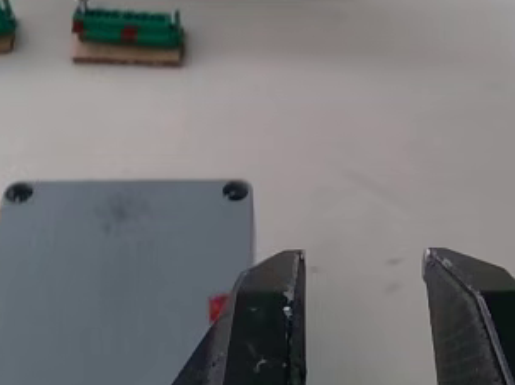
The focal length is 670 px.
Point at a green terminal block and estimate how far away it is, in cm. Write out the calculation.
Location: (109, 36)
Edges: (71, 27), (182, 32)
Size in pixels = √((182 - 71)² + (32 - 27)²) = 111 px
True size ≈ 4.8 cm
Distance from the camera = focal length × true size / size in pixels = 670 × 4.8 / 111 = 29.0 cm
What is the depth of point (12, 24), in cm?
30.3
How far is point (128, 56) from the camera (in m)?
0.296
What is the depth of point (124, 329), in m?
0.164
